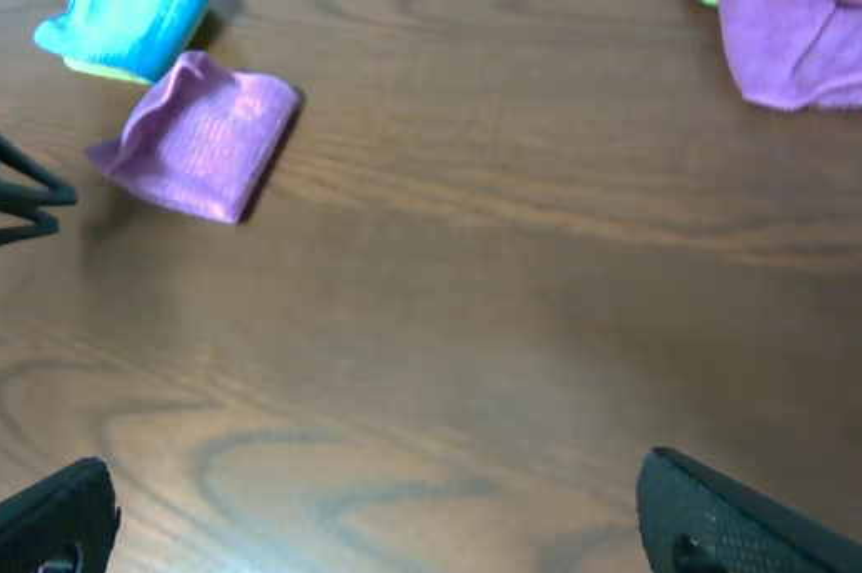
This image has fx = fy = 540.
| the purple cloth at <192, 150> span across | 116 mm. |
